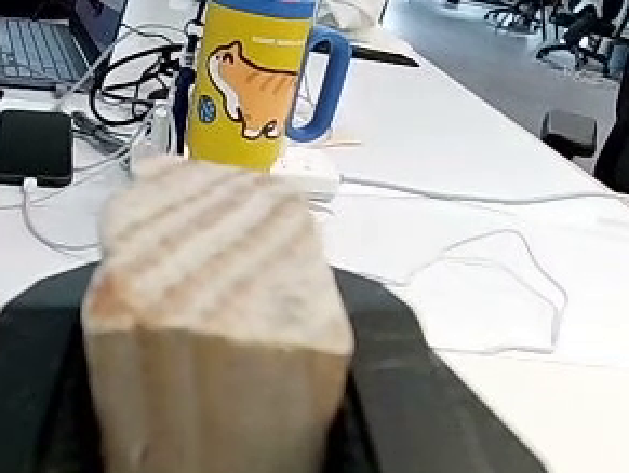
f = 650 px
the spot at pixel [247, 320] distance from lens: 0.06 meters
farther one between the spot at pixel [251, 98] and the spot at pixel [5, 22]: The spot at pixel [5, 22]
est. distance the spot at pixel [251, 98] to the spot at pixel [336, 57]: 0.10 meters
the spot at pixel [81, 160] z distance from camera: 0.65 meters
